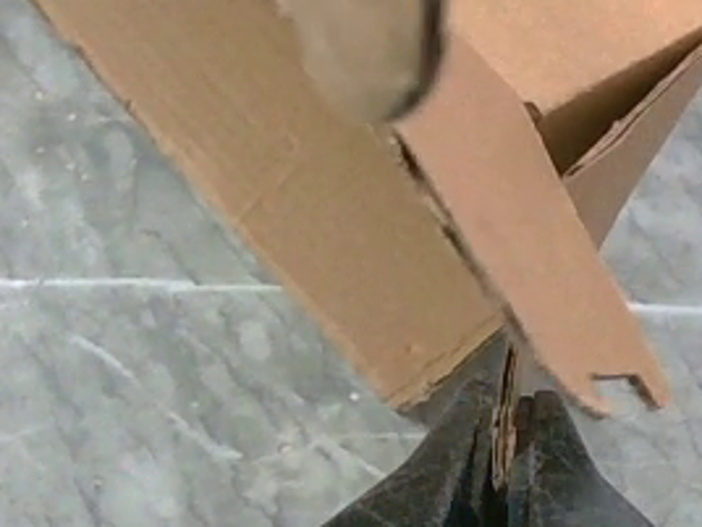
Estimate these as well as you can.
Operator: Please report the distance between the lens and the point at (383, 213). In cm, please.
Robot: 22.7 centimeters
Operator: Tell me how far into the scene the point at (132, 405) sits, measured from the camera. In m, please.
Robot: 0.234 meters
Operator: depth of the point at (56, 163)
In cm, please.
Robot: 25.5 centimeters
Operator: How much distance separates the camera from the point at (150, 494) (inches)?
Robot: 8.9 inches
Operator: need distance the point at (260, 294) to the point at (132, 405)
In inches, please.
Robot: 1.4 inches
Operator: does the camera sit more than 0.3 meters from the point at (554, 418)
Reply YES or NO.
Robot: NO
